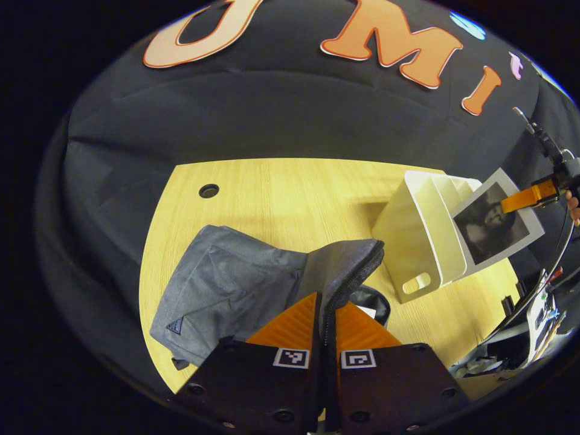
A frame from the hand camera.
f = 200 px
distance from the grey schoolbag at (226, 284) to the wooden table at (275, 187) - 13.2 inches
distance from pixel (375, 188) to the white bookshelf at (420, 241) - 12.8 inches
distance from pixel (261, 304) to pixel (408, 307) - 12.6 inches
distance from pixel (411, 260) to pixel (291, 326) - 13.0 inches
